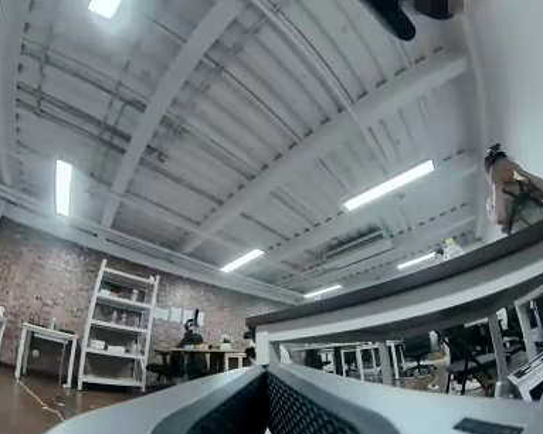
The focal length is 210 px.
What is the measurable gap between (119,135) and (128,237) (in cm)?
191.3

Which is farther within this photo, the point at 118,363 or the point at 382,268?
the point at 382,268

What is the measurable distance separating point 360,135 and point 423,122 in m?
0.869

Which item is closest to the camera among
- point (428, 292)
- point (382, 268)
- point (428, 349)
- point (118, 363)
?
point (428, 292)

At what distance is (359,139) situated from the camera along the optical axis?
106.31 inches

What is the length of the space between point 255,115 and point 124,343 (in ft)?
13.538

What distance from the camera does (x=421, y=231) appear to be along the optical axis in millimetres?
4317

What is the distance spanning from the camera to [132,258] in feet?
12.409

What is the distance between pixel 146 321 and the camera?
131.15 inches

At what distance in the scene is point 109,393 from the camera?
188.9 centimetres

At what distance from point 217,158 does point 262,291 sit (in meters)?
4.138

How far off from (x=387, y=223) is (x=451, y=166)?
178.7 cm

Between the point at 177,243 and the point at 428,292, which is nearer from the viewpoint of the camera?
the point at 428,292

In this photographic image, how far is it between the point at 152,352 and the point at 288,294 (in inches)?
149.99

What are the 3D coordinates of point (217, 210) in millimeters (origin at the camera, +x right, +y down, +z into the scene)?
(-928, -123, 3653)

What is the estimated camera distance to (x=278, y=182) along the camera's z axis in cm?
288.6

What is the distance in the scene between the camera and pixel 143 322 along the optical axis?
3292 mm

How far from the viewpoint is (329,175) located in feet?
10.512

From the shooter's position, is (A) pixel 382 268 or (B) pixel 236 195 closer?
(B) pixel 236 195

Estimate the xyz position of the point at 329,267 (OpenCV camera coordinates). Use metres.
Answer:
(1.425, 1.201, 4.997)

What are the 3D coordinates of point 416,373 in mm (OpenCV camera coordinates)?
(3084, 3126, 3200)

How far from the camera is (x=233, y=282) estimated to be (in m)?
5.360

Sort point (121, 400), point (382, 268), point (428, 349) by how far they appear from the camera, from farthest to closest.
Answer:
point (382, 268), point (428, 349), point (121, 400)
